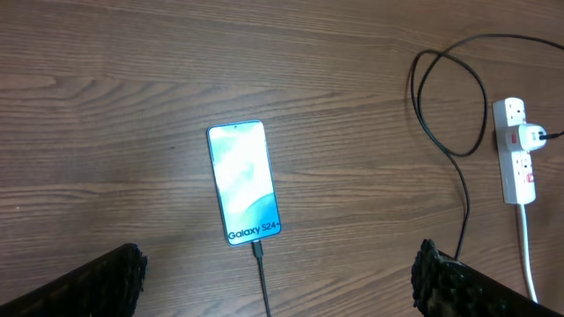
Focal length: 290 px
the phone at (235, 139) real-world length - 15.6cm.
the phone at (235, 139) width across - 7.4cm.
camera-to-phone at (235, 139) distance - 37.9cm.
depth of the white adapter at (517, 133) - 51.9cm.
